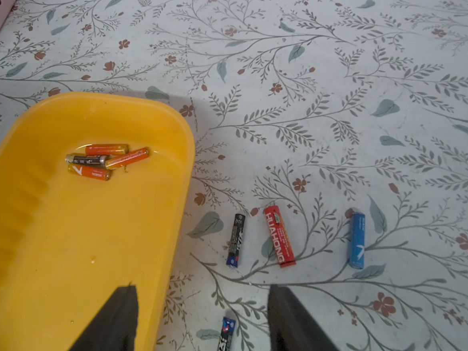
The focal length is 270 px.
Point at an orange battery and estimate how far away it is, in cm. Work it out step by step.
Position in the image: (86, 171)
Edges: (67, 167), (110, 175)
Span in pixels = √((110 - 67)² + (175 - 167)²) = 44 px
Actual span ≈ 4.6 cm
Distance from the camera = focal length × actual span / span in pixels = 270 × 4.6 / 44 = 28.2 cm
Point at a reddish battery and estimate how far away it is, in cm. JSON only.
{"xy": [286, 258], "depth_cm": 21.9}
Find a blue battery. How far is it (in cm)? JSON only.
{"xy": [357, 219], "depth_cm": 23.1}
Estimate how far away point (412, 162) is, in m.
0.261
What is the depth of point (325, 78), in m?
0.317
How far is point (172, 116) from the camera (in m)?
0.232
